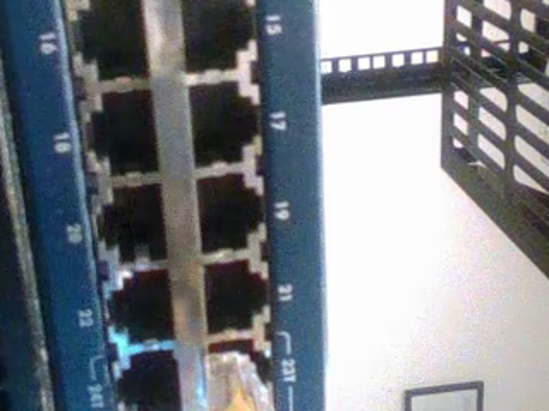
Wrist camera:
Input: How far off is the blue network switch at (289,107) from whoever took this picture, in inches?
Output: Around 6 in
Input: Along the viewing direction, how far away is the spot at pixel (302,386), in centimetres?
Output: Around 17 cm
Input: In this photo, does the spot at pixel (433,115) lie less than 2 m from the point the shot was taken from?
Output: Nope
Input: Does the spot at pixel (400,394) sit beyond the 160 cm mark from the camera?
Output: Yep
